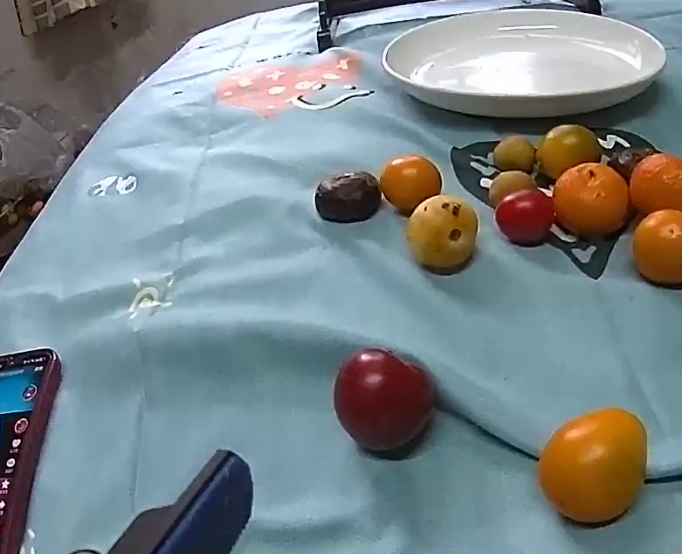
camera-to-pixel [337, 425] distance ... 22.6 centimeters.
pixel [654, 32] camera range ... 48.9 centimeters.
distance camera to pixel [533, 499] ... 17.7 centimeters.
pixel [388, 86] observed depth ... 49.2 centimeters.
pixel [607, 435] distance from lens ... 15.6 centimeters.
which nearer pixel [447, 410] or pixel [262, 311] ... Pixel [447, 410].
pixel [262, 311] to pixel [447, 410] straight line ... 11.6 centimeters.
